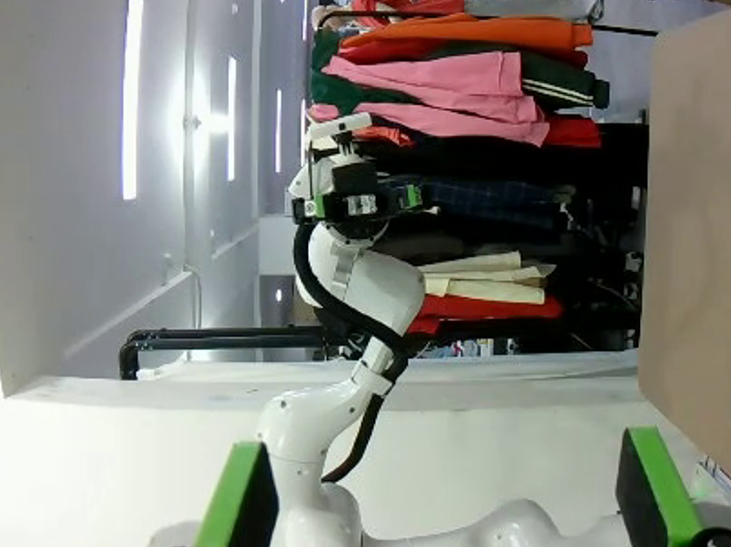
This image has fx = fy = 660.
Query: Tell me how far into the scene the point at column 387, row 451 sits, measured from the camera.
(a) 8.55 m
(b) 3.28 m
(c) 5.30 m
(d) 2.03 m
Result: d
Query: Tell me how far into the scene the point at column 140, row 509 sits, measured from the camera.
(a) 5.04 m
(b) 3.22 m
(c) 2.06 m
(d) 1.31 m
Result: c
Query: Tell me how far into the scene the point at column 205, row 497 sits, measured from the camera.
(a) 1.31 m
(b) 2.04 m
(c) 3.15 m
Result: b
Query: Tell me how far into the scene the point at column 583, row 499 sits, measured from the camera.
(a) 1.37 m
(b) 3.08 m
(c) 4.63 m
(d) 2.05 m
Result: d
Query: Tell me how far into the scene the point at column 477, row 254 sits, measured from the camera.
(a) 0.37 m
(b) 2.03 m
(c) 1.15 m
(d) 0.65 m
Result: b
